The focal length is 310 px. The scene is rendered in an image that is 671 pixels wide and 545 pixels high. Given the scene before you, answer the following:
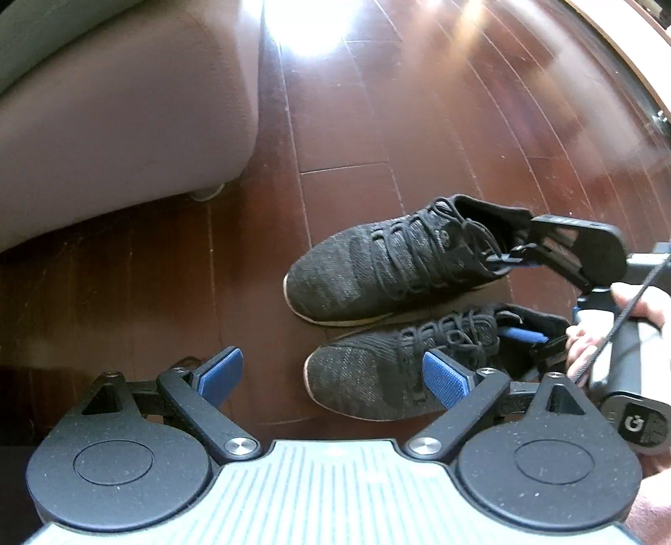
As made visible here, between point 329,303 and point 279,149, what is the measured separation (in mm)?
222

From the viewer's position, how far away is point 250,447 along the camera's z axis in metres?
0.062

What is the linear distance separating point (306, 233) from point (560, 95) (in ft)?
2.050

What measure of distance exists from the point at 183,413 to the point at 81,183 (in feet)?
0.960

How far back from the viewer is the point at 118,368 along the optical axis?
316mm

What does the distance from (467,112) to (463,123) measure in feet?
0.095

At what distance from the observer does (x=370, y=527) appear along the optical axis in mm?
39

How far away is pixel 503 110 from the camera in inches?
16.41

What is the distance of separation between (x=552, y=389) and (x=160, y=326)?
0.375 meters

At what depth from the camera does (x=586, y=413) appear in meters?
0.062

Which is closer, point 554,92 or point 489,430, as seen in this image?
point 489,430

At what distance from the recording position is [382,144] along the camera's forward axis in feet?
1.270

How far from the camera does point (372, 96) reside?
405 mm

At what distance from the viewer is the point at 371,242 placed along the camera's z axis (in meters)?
0.294

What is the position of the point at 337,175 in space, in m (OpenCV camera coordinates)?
(0.001, -0.135, 0.374)

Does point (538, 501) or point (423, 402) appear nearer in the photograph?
point (538, 501)

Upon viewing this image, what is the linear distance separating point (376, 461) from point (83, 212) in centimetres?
39.0

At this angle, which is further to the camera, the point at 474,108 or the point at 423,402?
the point at 474,108

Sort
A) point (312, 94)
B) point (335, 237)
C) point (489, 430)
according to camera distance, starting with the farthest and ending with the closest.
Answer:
point (312, 94)
point (335, 237)
point (489, 430)

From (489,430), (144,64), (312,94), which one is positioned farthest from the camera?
(312,94)

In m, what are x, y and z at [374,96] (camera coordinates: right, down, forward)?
(0.057, -0.278, 0.406)

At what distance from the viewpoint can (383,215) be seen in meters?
0.366

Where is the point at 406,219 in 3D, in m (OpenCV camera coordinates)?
(0.067, -0.061, 0.290)
